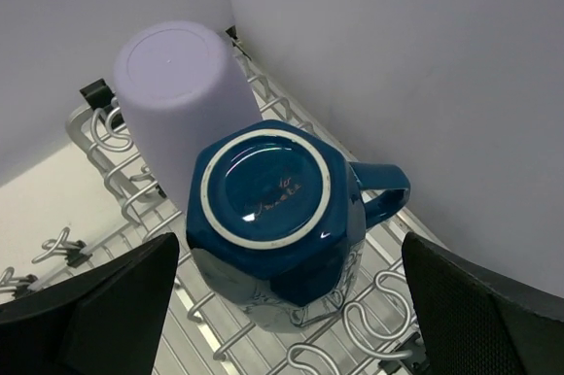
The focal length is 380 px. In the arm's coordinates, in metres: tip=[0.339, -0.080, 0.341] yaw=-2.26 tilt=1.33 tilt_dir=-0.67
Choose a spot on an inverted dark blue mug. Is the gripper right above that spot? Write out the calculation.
Inverted dark blue mug: at (273, 207)
Going straight down, the gripper lands at: (287, 234)
Offset right in the picture ≈ -0.003 m
Offset up in the picture ≈ 0.004 m
Picture right, in the arm's axes = (cos(yaw), sin(yaw)) = (cos(-2.26), sin(-2.26)) = (-0.636, -0.772)
Picture up, in the arm's axes = (-sin(yaw), cos(yaw)) = (0.772, -0.636)
Move = offset right × picture right + offset up × picture up = -0.003 × (-0.636, -0.772) + 0.004 × (0.772, -0.636) = (0.005, 0.000) m
New position = tip + move = (0.339, -0.080) + (0.005, 0.000) = (0.344, -0.080) m
Distance to move = √(0.005² + 0.000²) = 0.005 m
Lined up (within 0.02 m)? 0.005 < 0.02, so yes
